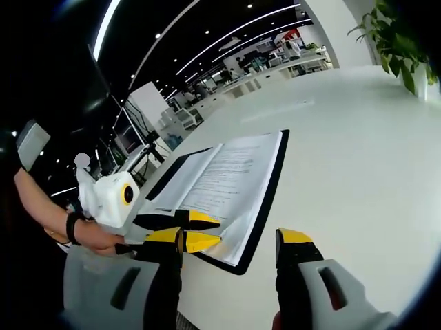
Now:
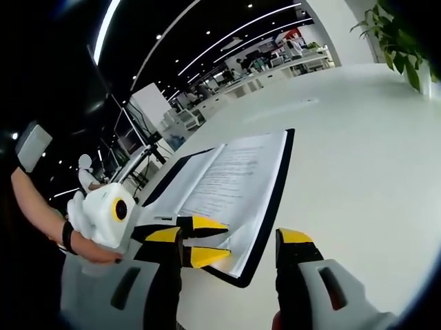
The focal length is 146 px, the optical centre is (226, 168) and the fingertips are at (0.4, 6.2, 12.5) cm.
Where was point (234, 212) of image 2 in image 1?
[231, 207]
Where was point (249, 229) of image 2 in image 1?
[244, 222]
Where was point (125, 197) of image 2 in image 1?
[132, 185]
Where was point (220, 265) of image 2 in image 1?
[216, 252]
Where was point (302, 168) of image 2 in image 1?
[295, 166]
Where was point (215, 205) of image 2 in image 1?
[213, 200]
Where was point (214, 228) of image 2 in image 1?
[211, 222]
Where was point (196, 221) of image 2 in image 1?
[193, 214]
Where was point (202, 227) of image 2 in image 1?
[199, 219]
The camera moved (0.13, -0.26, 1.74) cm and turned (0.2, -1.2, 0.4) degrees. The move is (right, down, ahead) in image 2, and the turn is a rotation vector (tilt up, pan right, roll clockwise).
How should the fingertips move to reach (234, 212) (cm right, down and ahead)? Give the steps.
In image 1: (231, 207)
Lens distortion: small
Corrected for the turn = (231, 207) rotated by (-0.2, 1.2, -0.4) degrees = (234, 208)
Disparity in y = 208 - 212 = -4 px, too small to triangulate
Estimated depth ≈ 20.4 cm
Right of the camera ≈ 1.2 cm
Down from the camera ≈ 6.4 cm
Offset = (right, down, depth) - fingertips = (1.2, 6.4, 20.4) - (0.4, 6.2, 12.5) = (0.8, 0.2, 7.9) cm
Would closing now pinch that exact spot? no
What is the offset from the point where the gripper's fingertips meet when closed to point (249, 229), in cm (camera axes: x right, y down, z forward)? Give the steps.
In image 1: (244, 222)
Lens distortion: small
Corrected for the turn = (244, 222) rotated by (-0.2, 1.2, -0.4) degrees = (248, 223)
Disparity in y = 223 - 229 = -6 px, too small to triangulate
Estimated depth ≈ 16.8 cm
Right of the camera ≈ 2.8 cm
Down from the camera ≈ 7.6 cm
Offset = (right, down, depth) - fingertips = (2.8, 7.6, 16.8) - (0.4, 6.2, 12.5) = (2.4, 1.4, 4.3) cm
Would closing now pinch that exact spot? no
